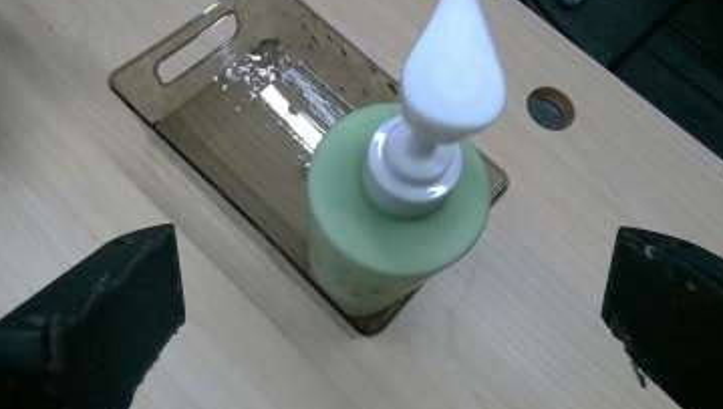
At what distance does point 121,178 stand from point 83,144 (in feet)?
0.157

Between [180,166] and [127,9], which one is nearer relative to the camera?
[180,166]

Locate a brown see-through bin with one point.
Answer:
(230, 93)

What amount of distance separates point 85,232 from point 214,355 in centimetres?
14.5

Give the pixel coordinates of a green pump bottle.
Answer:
[393, 212]

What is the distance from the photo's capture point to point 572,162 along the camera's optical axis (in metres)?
0.418

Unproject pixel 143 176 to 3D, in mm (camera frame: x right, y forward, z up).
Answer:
(-184, 366, 24)

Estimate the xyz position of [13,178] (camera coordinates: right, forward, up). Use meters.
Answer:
(-0.287, 0.353, 0.022)

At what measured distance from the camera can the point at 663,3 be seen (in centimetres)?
134.4

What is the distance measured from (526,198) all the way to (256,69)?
0.906ft

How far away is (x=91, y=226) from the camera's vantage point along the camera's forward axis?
347mm

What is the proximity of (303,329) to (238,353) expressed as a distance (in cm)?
5.1

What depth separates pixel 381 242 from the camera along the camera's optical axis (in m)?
0.175

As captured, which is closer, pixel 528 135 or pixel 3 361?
pixel 3 361

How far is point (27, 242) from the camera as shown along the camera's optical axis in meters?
0.337

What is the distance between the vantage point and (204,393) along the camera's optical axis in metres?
0.316

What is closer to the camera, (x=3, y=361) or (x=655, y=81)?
(x=3, y=361)

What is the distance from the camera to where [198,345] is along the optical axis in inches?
12.84

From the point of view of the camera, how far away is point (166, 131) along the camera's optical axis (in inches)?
14.97
